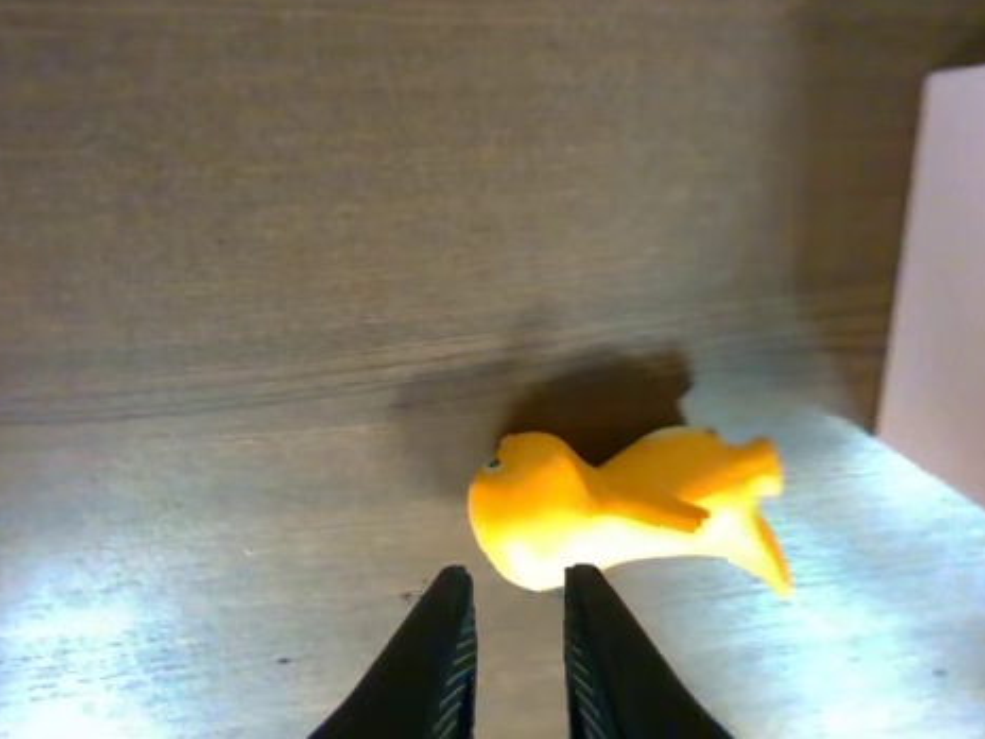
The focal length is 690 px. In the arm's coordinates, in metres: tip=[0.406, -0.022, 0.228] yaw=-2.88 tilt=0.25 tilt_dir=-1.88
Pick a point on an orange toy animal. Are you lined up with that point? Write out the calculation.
Orange toy animal: at (663, 504)
Spot straight below the gripper: (457, 304)
Error right in the image ≈ 0.081 m
Error up in the image ≈ -0.075 m
Image right, in the arm's axes = (cos(yaw), sin(yaw)) = (cos(-2.88), sin(-2.88)) = (-0.966, -0.259)
Image up, in the arm's axes = (-sin(yaw), cos(yaw)) = (0.259, -0.966)
Move = error right * image right + error up * image up = 0.081 * (-0.966, -0.259) + (-0.075) * (0.259, -0.966) = (-0.098, 0.051) m
Goal = tip + move = (0.406, -0.022) + (-0.098, 0.051) = (0.308, 0.029) m
Distance to move = sqrt((-0.098)^2 + 0.051^2) = 0.110 m
Lined up (within 0.02 m)? 0.110 >= 0.02, so no
